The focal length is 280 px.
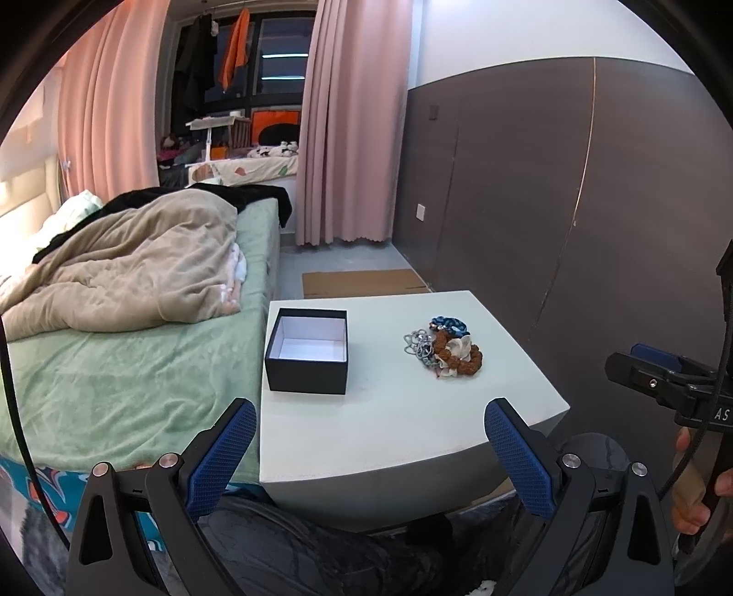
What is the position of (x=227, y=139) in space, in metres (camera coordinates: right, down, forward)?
(-1.261, -1.602, 1.922)

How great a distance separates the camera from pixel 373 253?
1.966 m

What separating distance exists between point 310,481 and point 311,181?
175.5 centimetres

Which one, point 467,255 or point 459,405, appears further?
point 467,255

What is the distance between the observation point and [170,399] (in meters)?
0.325

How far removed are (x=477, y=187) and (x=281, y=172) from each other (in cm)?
129.5

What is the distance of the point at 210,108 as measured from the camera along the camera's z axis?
1.849m

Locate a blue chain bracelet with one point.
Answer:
(449, 323)

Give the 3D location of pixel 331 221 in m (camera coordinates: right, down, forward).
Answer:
(-0.251, -0.667, 1.855)

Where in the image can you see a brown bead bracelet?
(462, 359)

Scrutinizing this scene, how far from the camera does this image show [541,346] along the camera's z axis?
0.810 m

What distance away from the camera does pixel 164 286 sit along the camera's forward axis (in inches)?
17.19

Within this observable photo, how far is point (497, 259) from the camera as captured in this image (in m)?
1.004

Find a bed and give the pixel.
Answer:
(115, 376)

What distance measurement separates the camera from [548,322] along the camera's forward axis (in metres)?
0.774

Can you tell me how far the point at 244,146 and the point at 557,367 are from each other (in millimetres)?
2789

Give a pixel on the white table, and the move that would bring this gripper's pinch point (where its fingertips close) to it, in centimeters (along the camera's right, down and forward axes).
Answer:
[390,435], offset (2.7, 11.0, 19.6)

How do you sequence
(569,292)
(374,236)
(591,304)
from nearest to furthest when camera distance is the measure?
(591,304) < (569,292) < (374,236)

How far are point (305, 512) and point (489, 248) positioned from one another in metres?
1.084

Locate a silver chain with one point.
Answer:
(418,347)

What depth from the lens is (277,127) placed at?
167.4 centimetres

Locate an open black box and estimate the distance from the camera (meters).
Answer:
[309,350], 0.440 meters

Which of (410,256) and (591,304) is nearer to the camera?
(591,304)
